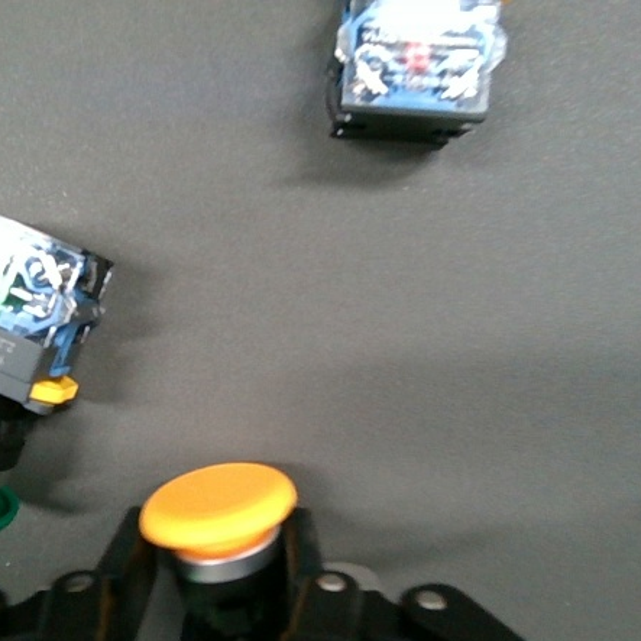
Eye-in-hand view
Looking at the orange-yellow button at <216, 512>, how wide is it?
(A) 8.1 centimeters
(B) 0.8 centimeters
(C) 3.8 centimeters
(D) 1.8 centimeters
Answer:
(C)
Could you estimate how far the orange-yellow button at <216, 512> is from the camera?
(A) 13.7 centimeters
(B) 28.1 centimeters
Answer:
(A)
